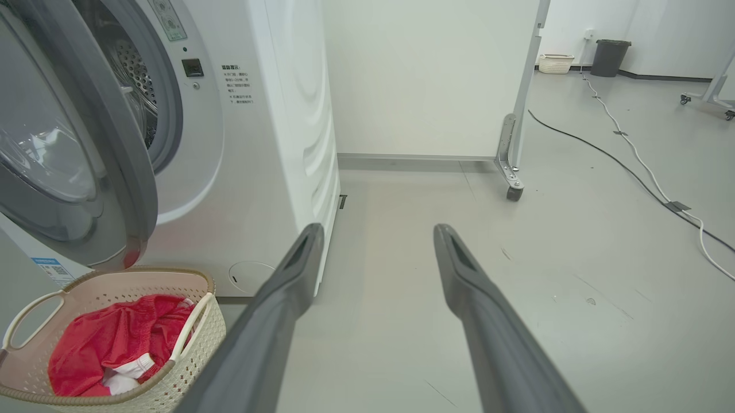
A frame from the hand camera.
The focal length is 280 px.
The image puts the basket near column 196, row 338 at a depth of 39.1 centimeters.
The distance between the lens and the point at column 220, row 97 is 33.3 centimeters.
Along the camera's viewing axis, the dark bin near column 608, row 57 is 232.9 centimeters out.
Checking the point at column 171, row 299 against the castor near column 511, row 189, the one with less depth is the point at column 171, row 299.
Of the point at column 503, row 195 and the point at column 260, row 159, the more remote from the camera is the point at column 503, row 195.
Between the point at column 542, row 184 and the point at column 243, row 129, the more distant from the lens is the point at column 542, row 184.
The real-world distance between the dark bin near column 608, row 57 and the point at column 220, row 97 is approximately 319.3 centimeters.
